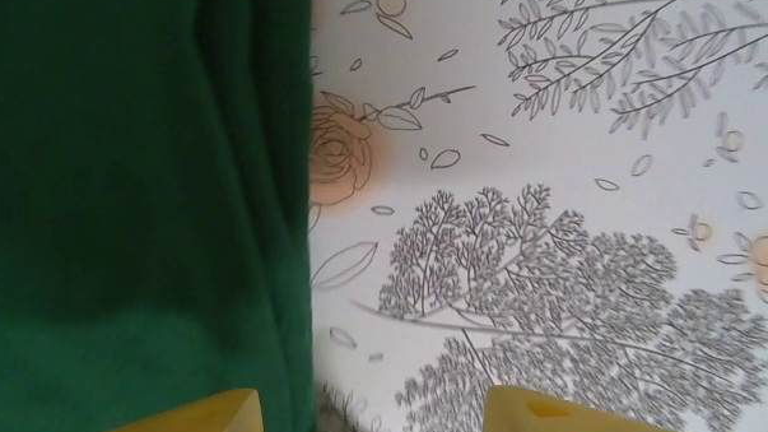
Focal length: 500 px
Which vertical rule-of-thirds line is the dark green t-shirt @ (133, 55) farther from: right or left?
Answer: right
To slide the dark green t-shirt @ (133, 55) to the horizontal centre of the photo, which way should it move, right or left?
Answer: right
